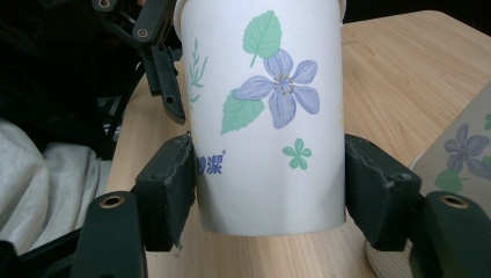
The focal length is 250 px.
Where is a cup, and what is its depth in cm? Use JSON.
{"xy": [266, 116], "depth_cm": 7.5}
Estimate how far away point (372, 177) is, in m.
0.072
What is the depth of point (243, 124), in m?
0.076
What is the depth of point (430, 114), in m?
0.307
